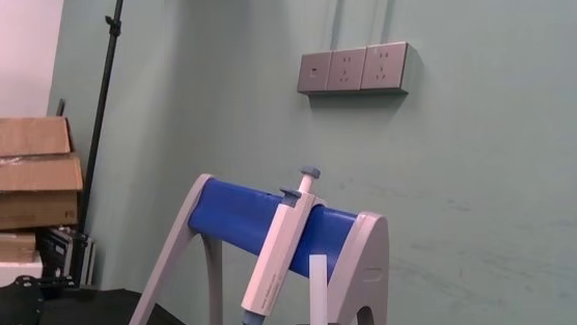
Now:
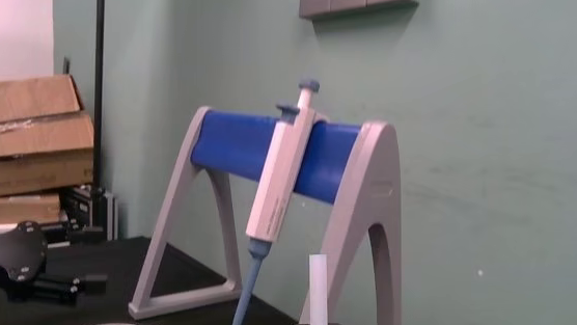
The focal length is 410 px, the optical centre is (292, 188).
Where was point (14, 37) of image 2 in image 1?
[13, 76]
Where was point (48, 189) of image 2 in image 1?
[25, 228]
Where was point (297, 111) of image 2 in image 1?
[299, 195]
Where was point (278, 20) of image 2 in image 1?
[277, 91]
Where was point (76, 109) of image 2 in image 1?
[66, 151]
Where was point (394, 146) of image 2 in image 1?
[386, 237]
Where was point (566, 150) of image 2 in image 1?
[537, 240]
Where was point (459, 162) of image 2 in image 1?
[439, 242]
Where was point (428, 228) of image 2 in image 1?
[407, 303]
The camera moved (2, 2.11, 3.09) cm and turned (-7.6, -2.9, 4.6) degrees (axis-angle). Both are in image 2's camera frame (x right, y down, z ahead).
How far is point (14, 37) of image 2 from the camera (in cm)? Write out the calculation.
In image 1: (13, 76)
Lens distortion: small
With the camera's turn undone = (13, 76) rotated by (7.6, 2.9, -4.6) degrees = (21, 43)
Shift in x = 21 - 14 = 7 px, too small to triangulate
Depth by eye ≈ 220.6 cm
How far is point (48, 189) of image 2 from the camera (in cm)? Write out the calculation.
In image 1: (25, 228)
Lens distortion: small
With the camera's turn undone = (25, 228) rotated by (7.6, 2.9, -4.6) degrees = (57, 193)
Shift in x = 57 - 48 = 9 px, too small to triangulate
Depth by eye ≈ 170.4 cm
